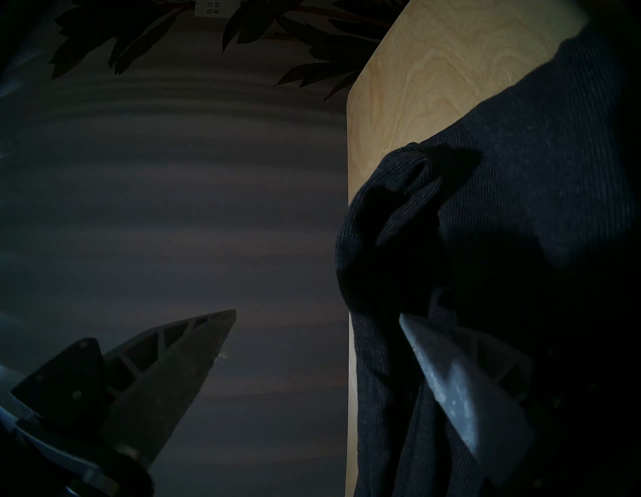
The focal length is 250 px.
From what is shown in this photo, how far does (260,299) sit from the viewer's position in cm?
75.2

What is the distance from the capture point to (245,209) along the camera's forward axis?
759 millimetres

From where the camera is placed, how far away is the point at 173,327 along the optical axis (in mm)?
79

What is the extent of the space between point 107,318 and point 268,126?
2.580 feet

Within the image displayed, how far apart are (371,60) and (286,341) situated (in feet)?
2.446

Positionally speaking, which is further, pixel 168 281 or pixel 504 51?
pixel 168 281

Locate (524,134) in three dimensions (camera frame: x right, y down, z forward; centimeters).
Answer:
(8.7, -4.7, 8.6)

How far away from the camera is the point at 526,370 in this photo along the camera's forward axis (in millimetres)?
56

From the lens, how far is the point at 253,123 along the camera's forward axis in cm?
78.9

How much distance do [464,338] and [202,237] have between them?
0.755 meters

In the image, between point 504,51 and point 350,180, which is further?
point 350,180

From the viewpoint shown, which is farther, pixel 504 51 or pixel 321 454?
pixel 321 454

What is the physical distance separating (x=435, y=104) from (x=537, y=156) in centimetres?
9.9

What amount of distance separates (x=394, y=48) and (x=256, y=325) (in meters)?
0.741

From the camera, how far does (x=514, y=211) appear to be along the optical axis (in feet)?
0.316

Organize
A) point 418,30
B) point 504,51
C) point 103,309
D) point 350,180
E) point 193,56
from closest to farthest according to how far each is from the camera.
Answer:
point 504,51, point 418,30, point 350,180, point 103,309, point 193,56

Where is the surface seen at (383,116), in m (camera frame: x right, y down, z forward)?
(0.064, -0.126, 0.225)

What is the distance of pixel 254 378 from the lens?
0.734 meters

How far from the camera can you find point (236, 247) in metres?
0.742

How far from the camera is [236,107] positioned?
0.780 metres

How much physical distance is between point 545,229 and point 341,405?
35.83 inches

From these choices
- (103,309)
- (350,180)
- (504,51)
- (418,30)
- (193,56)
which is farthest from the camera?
(193,56)

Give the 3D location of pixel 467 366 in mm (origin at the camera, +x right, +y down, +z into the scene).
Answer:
(44, 35, 66)
